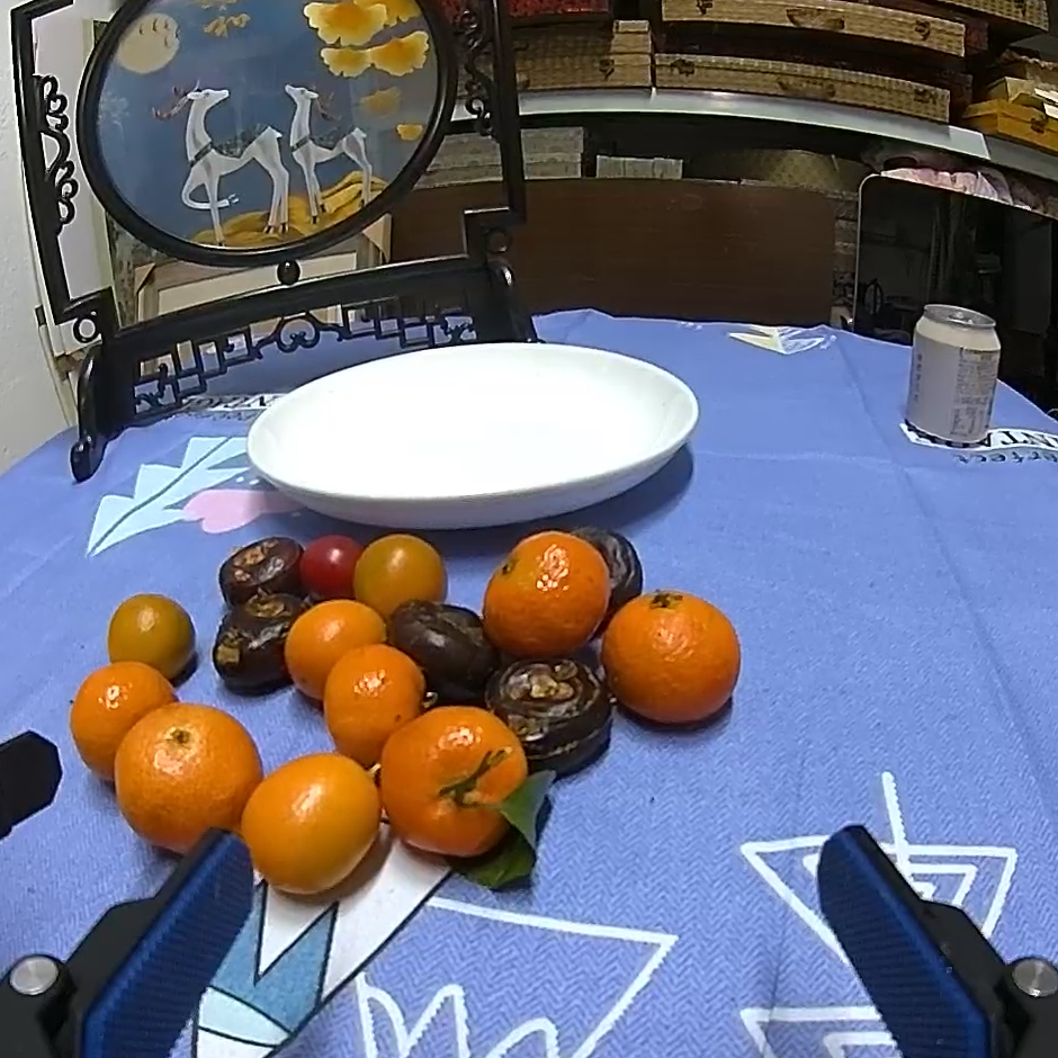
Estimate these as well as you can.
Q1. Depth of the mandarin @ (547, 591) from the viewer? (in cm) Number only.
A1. 21.9

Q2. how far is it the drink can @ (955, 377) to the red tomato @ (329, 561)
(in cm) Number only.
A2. 40.3

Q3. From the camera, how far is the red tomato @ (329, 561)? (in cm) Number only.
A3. 27.2

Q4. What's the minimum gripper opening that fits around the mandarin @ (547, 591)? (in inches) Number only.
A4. 1.6

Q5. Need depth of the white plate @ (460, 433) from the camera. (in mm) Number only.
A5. 416

